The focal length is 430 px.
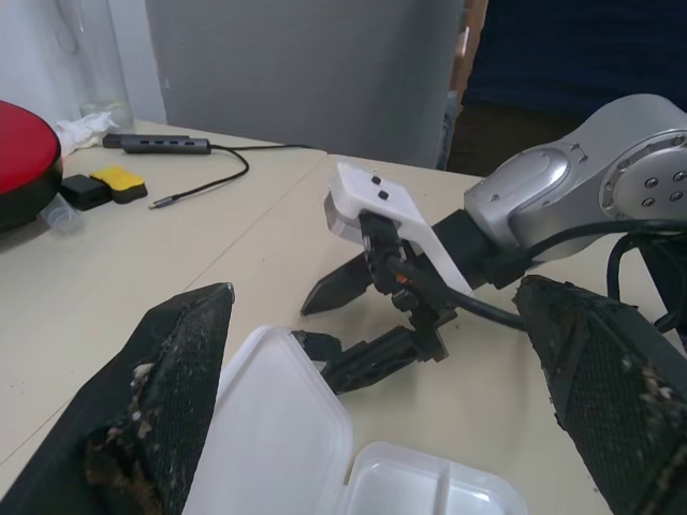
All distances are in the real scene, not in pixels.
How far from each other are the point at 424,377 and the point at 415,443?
0.161ft

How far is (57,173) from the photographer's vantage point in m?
0.42

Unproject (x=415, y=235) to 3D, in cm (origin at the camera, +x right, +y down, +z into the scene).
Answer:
(3.7, -1.2, 21.9)

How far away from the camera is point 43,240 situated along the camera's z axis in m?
0.41

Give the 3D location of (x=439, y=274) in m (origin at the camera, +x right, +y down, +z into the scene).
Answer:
(0.051, 0.008, 0.227)

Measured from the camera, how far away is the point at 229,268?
15.00 inches

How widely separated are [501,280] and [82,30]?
0.65 meters

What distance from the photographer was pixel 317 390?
8.42 inches

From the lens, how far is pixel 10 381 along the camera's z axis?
0.27 m

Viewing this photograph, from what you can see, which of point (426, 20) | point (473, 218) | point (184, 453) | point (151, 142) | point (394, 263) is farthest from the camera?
point (426, 20)

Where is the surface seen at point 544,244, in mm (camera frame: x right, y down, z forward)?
(106, -8, 222)

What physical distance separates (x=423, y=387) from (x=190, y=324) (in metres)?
0.23

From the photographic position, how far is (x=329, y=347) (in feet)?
0.92

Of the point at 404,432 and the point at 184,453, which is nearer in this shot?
the point at 184,453

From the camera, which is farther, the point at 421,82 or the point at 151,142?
the point at 421,82

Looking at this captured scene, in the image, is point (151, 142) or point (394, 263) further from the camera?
point (151, 142)

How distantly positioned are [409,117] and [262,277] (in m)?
0.64

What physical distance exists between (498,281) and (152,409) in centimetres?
21.6

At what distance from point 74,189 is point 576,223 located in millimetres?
483

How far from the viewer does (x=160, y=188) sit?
0.51m

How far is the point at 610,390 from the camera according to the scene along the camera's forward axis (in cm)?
6.9

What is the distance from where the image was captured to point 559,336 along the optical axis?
0.08 m

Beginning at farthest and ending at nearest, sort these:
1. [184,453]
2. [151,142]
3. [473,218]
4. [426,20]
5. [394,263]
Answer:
[426,20], [151,142], [473,218], [394,263], [184,453]
